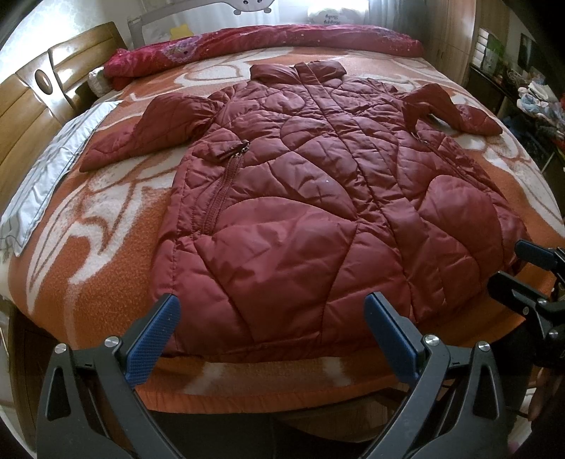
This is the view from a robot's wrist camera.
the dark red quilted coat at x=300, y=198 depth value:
8.6 inches.
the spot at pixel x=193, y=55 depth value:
29.2 inches.
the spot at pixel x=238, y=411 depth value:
6.8 inches.
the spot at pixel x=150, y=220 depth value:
11.1 inches.
